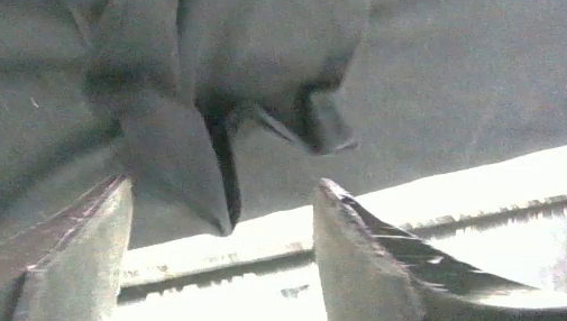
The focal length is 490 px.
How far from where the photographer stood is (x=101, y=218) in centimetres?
10.5

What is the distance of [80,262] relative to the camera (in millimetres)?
91

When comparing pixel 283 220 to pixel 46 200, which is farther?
pixel 283 220

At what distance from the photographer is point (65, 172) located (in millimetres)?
191

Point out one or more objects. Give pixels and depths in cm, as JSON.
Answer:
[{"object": "black cloth", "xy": [238, 28], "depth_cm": 20.1}]

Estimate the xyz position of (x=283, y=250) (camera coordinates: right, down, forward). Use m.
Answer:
(-0.001, 0.049, 0.270)

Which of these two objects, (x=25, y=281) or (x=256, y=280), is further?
(x=256, y=280)

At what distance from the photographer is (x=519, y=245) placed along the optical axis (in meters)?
0.368

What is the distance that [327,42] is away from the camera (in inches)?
8.80

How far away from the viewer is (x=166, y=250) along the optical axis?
0.773ft

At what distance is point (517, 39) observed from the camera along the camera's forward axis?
28.5 cm

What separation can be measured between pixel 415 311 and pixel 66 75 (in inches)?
6.09

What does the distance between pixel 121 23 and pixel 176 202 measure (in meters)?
0.084

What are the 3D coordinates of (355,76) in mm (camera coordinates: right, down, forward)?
(34, -41, 242)

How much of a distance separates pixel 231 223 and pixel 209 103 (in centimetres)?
5.8

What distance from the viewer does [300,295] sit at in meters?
0.289

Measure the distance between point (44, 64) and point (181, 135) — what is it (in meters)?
0.059

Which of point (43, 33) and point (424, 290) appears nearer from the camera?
point (424, 290)
